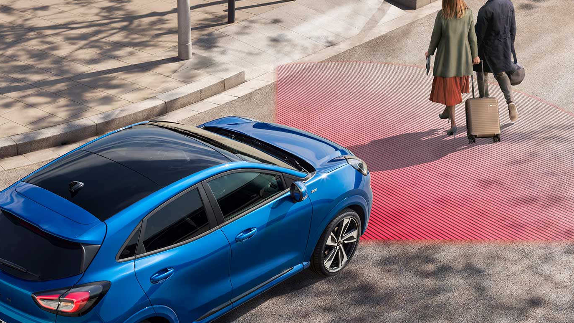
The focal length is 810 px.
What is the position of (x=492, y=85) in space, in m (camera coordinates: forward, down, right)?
(11.29, -1.03, 2.82)

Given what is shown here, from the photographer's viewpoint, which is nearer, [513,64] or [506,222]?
[506,222]

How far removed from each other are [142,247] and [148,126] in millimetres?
1667

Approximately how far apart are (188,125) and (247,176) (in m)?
1.03

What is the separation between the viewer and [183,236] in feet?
18.8

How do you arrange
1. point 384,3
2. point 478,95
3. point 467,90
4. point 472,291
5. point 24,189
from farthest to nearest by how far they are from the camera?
1. point 384,3
2. point 478,95
3. point 467,90
4. point 472,291
5. point 24,189

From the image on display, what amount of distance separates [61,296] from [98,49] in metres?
7.21

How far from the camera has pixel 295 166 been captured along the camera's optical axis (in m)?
6.84

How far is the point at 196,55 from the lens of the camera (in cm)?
1168

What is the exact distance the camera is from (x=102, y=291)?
5.17 m

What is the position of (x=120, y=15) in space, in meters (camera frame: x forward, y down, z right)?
(12.99, -2.35, -2.70)

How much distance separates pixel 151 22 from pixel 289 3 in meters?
2.43

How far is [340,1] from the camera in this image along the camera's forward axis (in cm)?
1398

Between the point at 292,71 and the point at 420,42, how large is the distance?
235 centimetres

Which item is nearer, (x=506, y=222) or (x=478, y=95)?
(x=506, y=222)

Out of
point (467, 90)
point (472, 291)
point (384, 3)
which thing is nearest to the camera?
point (472, 291)

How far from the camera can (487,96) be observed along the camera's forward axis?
10013mm

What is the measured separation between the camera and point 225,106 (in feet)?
34.5

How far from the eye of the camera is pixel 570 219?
26.7ft

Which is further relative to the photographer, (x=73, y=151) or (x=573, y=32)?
(x=573, y=32)

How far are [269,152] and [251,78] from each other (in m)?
4.44

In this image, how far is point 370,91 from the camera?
11154 millimetres

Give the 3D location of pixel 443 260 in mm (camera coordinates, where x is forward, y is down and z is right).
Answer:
(7451, 910, 1439)
